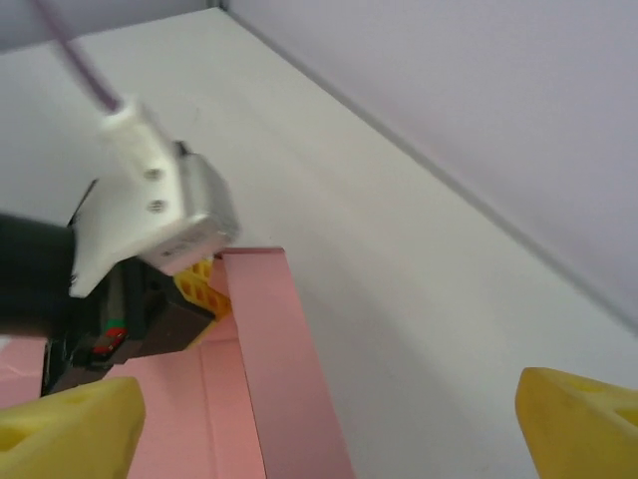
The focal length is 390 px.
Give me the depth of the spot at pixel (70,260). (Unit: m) 0.176m.
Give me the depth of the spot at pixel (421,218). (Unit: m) 0.488m.
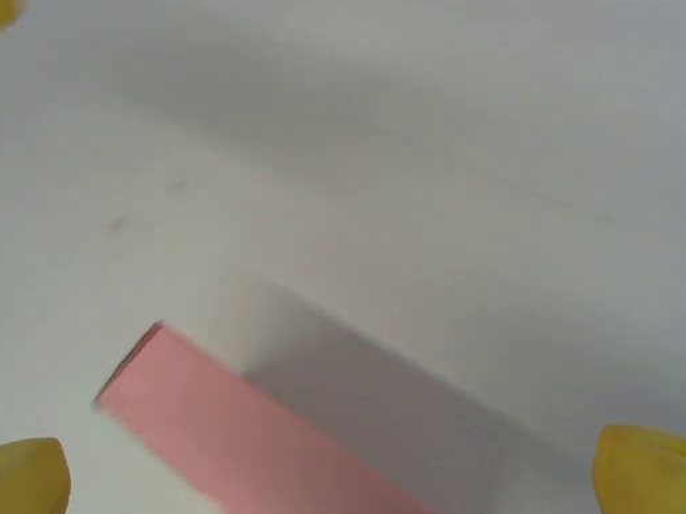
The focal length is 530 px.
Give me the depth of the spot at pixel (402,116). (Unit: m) 0.373m.
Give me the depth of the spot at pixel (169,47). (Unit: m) 0.445m.
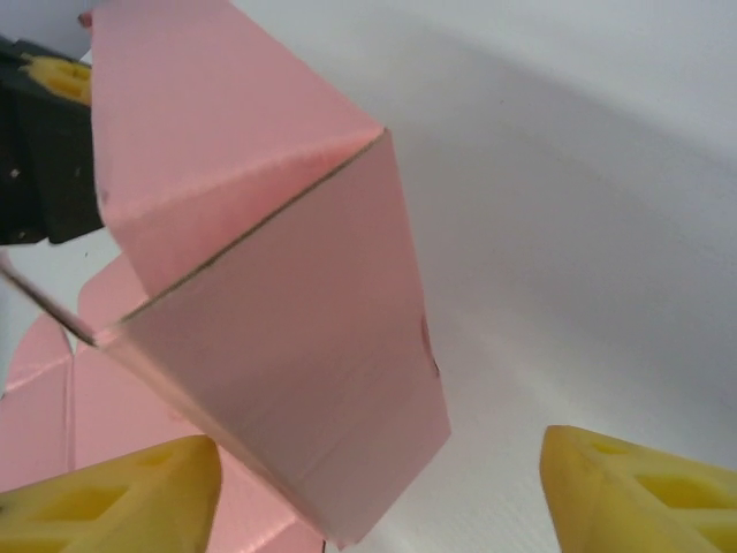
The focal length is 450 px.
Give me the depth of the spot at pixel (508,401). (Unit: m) 0.226m.
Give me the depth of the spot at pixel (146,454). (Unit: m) 0.081m.
